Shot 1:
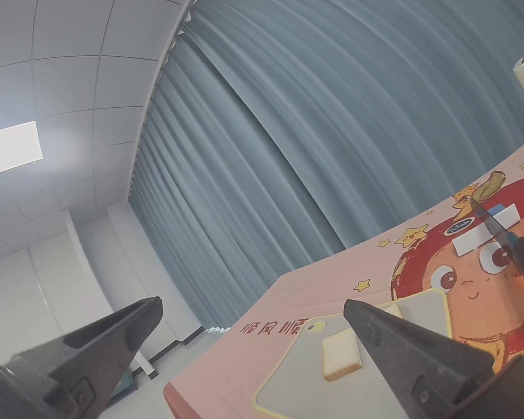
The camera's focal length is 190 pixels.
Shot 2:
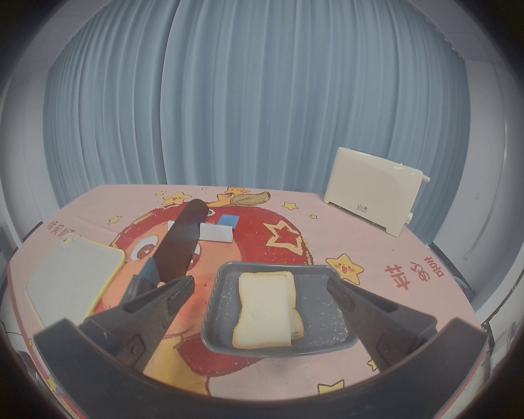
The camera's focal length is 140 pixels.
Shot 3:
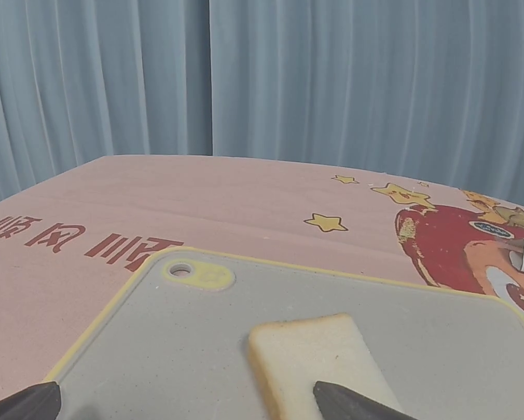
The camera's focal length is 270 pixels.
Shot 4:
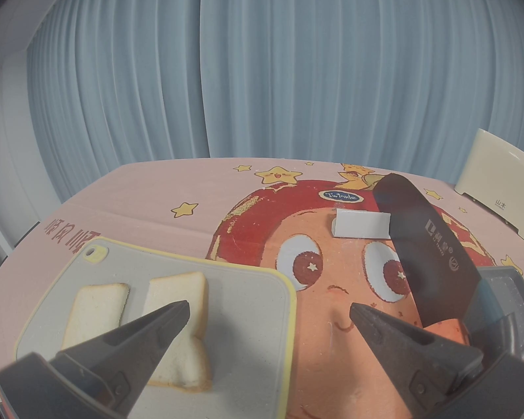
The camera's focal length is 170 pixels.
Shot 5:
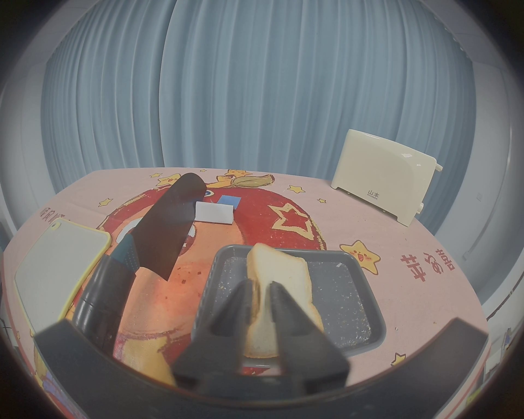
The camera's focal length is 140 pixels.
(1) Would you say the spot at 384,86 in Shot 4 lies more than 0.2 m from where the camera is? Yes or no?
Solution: Yes.
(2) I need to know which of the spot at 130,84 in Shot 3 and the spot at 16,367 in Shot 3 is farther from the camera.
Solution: The spot at 130,84 in Shot 3.
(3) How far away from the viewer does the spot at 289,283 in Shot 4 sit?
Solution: 0.12 m.
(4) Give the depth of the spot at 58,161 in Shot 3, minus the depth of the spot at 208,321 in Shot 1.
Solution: -1.69 m.
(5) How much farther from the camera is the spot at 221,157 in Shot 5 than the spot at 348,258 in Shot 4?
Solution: 0.71 m.
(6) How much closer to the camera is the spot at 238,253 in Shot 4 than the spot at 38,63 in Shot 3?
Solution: 0.76 m.
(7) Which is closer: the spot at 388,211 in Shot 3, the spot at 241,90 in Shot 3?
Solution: The spot at 388,211 in Shot 3.
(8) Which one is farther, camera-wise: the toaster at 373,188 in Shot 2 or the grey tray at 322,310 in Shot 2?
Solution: The toaster.
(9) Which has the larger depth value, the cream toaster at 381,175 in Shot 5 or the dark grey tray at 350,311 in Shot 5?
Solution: The cream toaster.
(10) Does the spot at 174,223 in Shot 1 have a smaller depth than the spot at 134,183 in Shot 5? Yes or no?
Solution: No.
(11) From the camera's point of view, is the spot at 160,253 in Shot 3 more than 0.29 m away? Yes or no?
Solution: No.
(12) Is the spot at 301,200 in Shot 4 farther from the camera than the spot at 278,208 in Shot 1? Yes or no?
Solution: No.
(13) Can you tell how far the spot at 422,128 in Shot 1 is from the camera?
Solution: 0.69 m.
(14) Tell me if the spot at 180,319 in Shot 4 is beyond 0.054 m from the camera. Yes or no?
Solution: Yes.
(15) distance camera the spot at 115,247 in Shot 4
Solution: 0.16 m.
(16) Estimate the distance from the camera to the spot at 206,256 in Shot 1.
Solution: 2.08 m.
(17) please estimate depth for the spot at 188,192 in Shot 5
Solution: 0.17 m.
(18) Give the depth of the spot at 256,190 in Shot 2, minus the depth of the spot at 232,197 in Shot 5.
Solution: 0.17 m.
